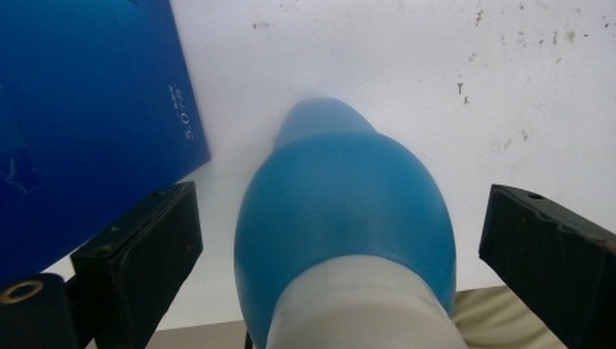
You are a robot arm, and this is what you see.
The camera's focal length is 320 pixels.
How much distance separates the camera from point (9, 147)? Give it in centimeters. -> about 8.1 cm
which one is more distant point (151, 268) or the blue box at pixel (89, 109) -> the blue box at pixel (89, 109)
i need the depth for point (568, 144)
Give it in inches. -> about 8.9 in
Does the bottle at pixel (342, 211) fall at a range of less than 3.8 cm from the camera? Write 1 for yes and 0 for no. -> 0
